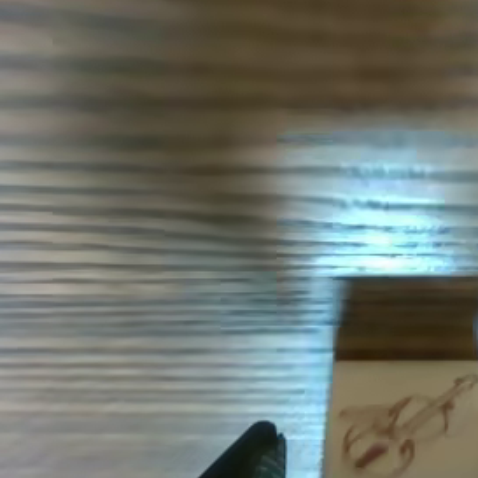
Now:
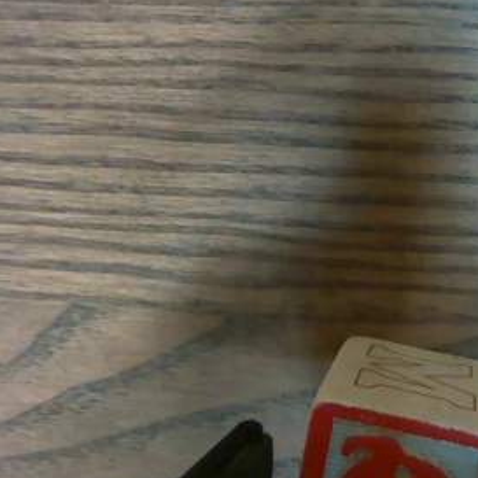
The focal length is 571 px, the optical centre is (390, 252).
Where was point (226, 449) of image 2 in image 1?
on the gripper
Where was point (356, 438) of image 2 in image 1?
moved
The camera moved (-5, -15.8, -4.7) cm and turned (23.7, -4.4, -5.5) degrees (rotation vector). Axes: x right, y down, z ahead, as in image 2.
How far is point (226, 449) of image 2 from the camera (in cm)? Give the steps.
In image 1: it moves with the camera, so can't triangulate
Depth by eye ≈ 8.1 cm
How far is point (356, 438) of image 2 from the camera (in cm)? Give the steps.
In image 1: it moved, so can't triangulate
Depth by eye ≈ 8.0 cm
